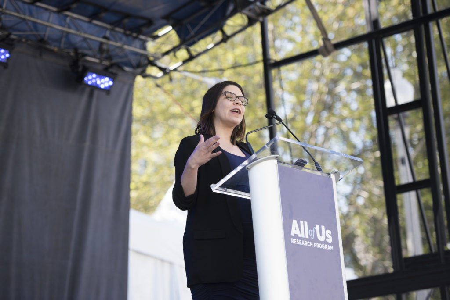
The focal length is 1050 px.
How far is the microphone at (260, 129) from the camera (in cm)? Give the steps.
Opposite edges: (281, 122), (252, 154)
Physical size parallel to the image plane: about 15.2 cm
Size in pixels = sqrt((281 - 252)^2 + (154 - 122)^2) = 43 px
Distance = focal length * physical size / size in pixels = 1050 * 15.2 / 43 = 371.2 cm
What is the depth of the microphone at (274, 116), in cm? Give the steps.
Opposite edges: (266, 113), (322, 170)
Physical size parallel to the image plane: about 28.1 cm
Size in pixels = sqrt((322 - 266)^2 + (170 - 113)^2) = 80 px
Distance = focal length * physical size / size in pixels = 1050 * 28.1 / 80 = 368.8 cm
